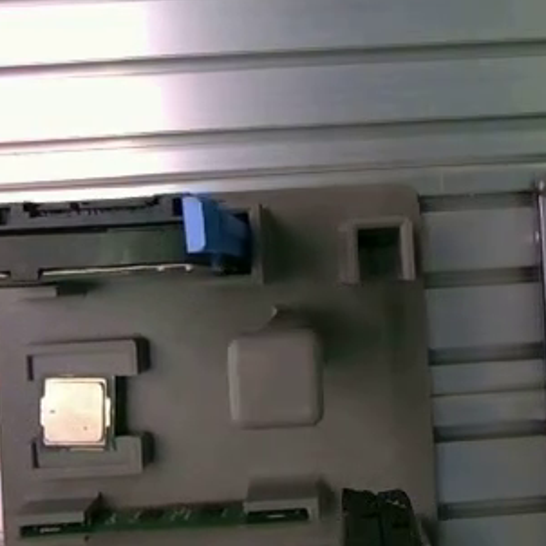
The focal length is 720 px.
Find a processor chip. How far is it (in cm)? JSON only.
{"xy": [75, 402], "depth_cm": 34.3}
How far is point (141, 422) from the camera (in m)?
0.36
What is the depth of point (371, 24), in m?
0.37
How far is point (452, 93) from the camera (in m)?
0.37
